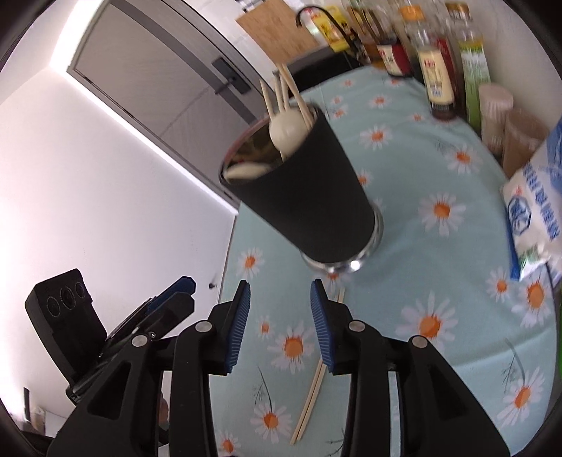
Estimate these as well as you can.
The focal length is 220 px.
Need depth of the point at (342,105) from the camera. Use cm. Answer in a sentence.
Answer: In camera coordinates, the point at (342,105) has a depth of 43.4 cm.
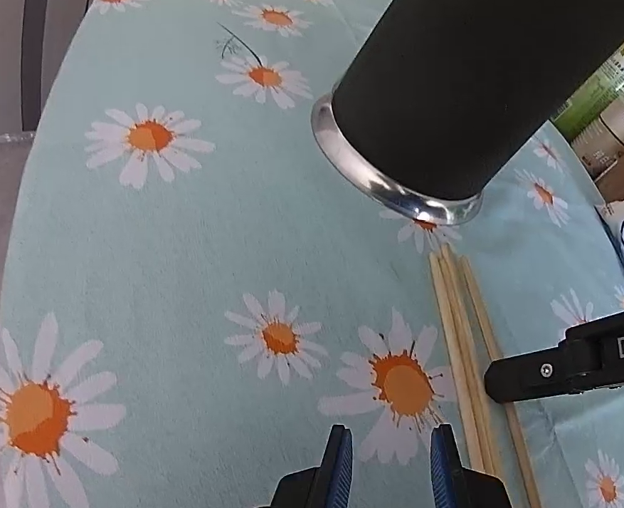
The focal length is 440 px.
Need depth of the point at (443,365) from the camera. Use cm. Answer in a sentence.
Answer: In camera coordinates, the point at (443,365) has a depth of 18.0 cm.
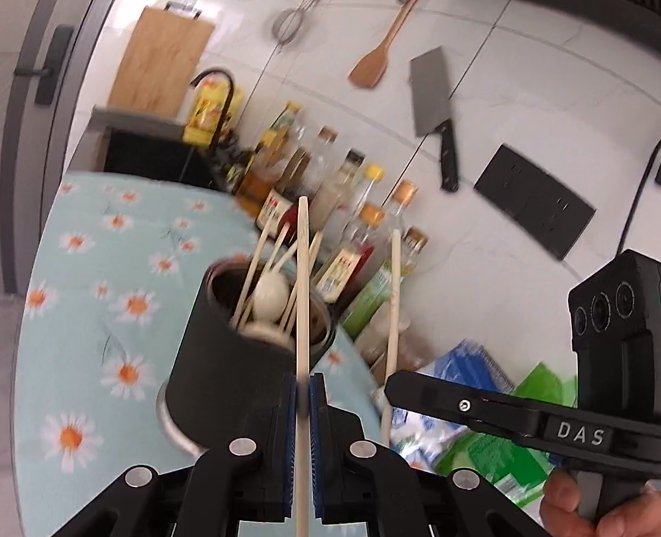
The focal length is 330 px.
Need depth of the point at (289,124) from the camera. Use cm. Answer in a sentence.
Answer: In camera coordinates, the point at (289,124) has a depth of 70.8 cm.
